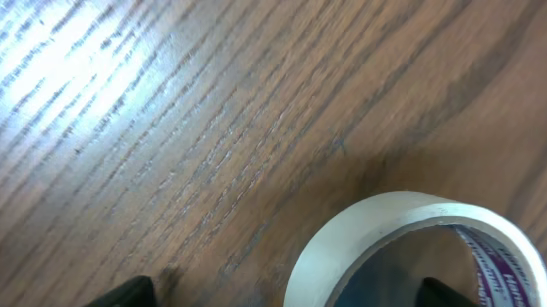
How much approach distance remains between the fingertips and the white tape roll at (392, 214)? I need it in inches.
0.5 inches
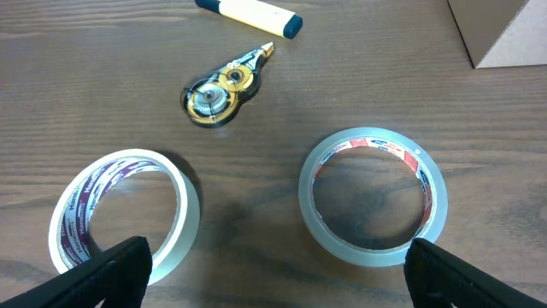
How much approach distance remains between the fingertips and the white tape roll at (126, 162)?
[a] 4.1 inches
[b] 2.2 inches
[a]
